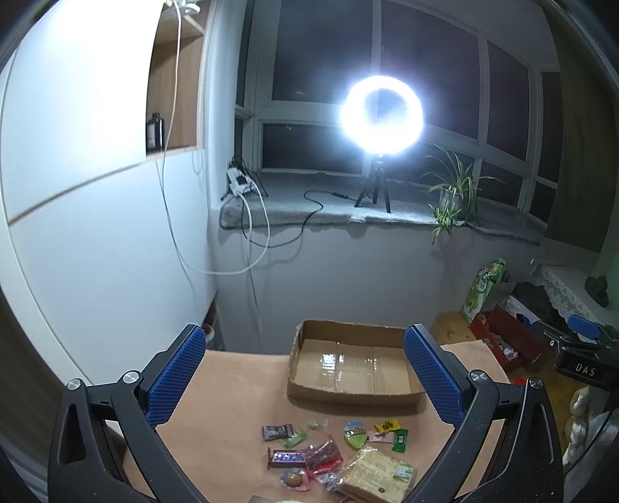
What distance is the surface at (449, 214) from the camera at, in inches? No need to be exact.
26 inches
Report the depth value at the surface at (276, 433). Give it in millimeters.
305 millimeters
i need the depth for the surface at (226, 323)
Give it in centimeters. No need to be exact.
95 centimeters
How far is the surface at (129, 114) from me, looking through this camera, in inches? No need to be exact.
10 inches
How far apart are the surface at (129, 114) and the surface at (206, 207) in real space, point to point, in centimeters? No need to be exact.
45 centimeters
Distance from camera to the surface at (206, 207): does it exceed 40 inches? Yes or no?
no
